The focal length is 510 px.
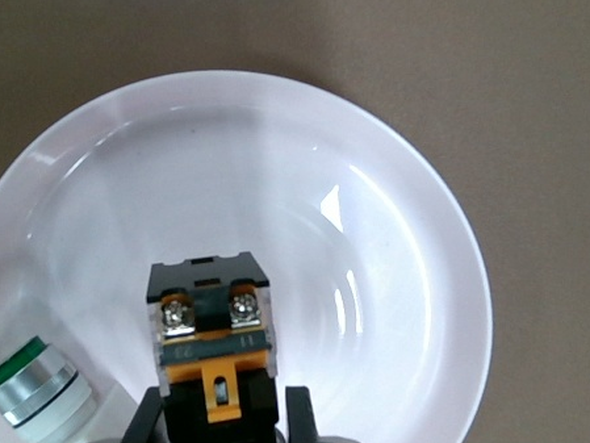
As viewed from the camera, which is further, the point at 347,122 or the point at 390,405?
the point at 390,405

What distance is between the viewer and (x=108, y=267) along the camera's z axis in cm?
18.3

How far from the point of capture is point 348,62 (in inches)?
6.96

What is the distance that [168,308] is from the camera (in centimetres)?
11.8

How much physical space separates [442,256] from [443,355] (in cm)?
3.8

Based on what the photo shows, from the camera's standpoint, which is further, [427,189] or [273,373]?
[427,189]

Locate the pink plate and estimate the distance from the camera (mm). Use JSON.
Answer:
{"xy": [390, 238], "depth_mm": 185}

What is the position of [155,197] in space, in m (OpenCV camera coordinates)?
(-0.050, -0.008, 0.179)

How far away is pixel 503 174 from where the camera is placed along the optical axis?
187 millimetres

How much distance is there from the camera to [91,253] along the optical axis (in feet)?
0.596

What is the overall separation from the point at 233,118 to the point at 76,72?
5.7cm

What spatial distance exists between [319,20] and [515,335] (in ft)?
0.454

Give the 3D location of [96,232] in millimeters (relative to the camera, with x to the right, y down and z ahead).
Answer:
(-72, 4, 180)

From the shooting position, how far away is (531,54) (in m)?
0.180

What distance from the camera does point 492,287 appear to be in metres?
0.196

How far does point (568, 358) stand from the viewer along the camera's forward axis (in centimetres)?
20.3

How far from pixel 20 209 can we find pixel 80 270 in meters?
0.031

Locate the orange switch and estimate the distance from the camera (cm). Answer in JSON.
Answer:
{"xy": [217, 339], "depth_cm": 11.8}
